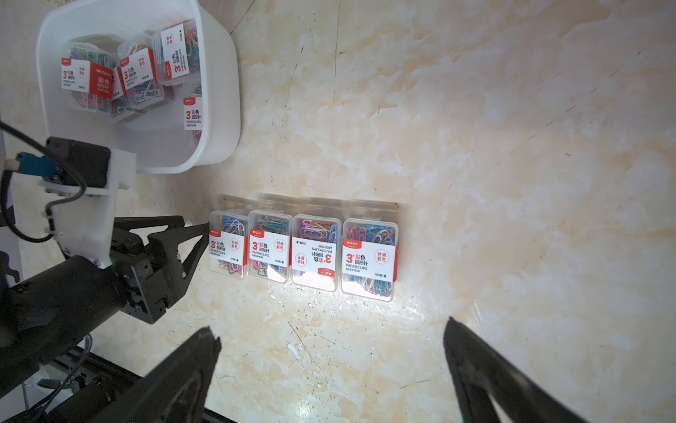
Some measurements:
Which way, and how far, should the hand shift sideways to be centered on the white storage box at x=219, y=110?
4.2 inches left.
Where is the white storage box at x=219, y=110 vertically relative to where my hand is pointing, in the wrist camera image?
2.4 inches up.
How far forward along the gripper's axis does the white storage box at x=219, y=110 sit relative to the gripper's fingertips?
6.9 inches.
